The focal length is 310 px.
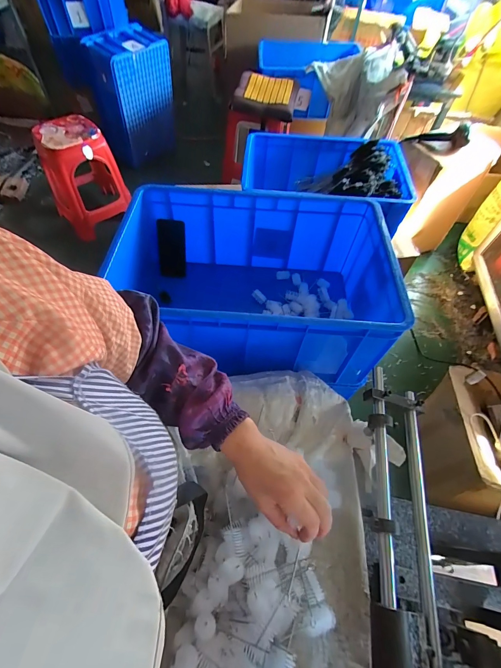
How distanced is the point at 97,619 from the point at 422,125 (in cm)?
221.8

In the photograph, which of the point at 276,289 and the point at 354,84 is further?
the point at 354,84

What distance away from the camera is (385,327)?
569 mm

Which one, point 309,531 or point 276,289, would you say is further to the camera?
point 276,289

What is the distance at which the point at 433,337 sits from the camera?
150.8cm

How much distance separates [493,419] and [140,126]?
2583mm

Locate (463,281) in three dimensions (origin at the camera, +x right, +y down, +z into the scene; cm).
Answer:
(114.5, -28.0, 174.3)

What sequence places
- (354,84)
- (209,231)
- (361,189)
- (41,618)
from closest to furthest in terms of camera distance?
(41,618)
(209,231)
(361,189)
(354,84)

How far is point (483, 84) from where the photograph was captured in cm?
199.0

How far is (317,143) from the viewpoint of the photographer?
4.488ft

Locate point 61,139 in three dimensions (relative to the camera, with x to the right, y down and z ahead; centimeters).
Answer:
(-94.8, -96.5, 154.3)

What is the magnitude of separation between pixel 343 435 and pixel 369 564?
188mm

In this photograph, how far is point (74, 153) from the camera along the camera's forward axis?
152.5 cm

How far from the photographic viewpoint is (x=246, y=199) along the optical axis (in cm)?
81.4

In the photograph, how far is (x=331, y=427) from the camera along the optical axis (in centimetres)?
55.9

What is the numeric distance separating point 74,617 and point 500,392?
4.526ft

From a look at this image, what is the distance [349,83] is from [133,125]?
4.529ft

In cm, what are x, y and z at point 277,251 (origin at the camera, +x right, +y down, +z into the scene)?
(7.6, -24.5, 94.3)

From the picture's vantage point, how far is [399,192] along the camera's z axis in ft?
3.856

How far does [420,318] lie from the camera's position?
5.283 feet

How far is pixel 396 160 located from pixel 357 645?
147.2 centimetres

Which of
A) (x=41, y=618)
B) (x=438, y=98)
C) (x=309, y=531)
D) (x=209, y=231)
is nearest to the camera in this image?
(x=41, y=618)

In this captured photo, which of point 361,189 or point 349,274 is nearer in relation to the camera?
point 349,274
